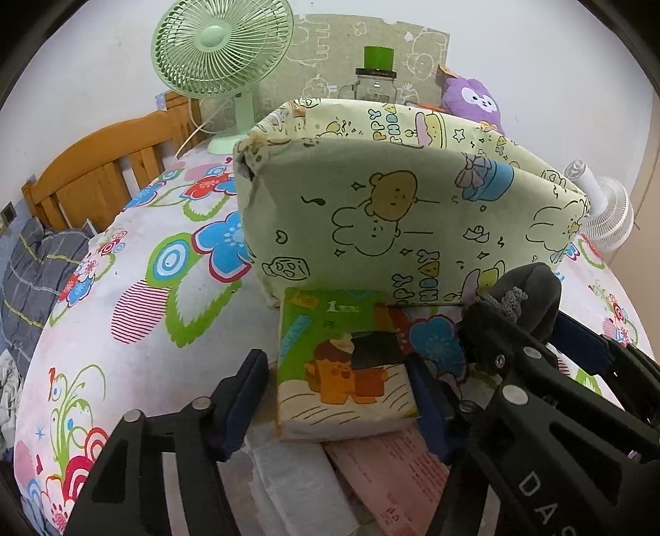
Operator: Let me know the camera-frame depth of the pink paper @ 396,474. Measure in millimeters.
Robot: 84 mm
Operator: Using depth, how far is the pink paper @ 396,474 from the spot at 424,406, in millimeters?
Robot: 37 mm
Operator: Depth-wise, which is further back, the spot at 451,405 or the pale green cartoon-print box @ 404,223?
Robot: the pale green cartoon-print box @ 404,223
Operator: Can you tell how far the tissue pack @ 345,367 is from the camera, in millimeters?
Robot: 97 mm
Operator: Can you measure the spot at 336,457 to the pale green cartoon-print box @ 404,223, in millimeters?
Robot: 104 mm
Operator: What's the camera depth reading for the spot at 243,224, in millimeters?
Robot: 104 mm
